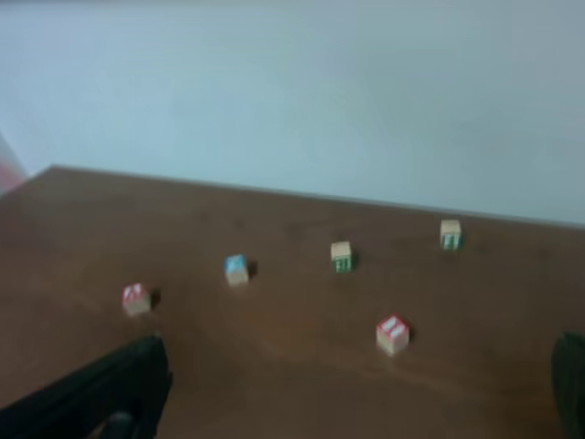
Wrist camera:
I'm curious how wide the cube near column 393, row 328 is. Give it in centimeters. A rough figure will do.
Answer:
approx. 4 cm
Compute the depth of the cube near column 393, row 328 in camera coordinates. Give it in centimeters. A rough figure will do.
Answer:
approx. 50 cm
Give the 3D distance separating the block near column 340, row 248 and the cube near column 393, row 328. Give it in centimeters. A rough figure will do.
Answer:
approx. 17 cm
